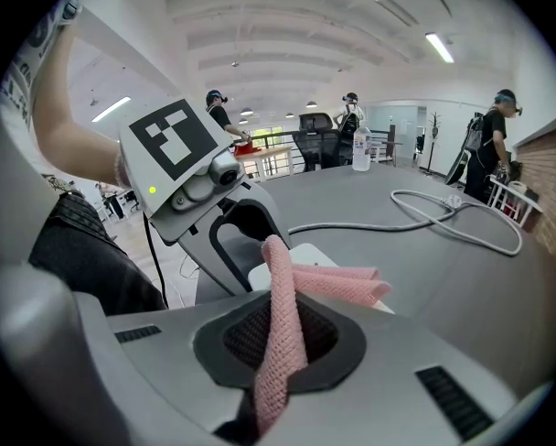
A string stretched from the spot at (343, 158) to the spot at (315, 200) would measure 127.5 centimetres.
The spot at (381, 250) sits 16.7 centimetres from the camera.
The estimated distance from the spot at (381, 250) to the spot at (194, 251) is 22.9 centimetres.
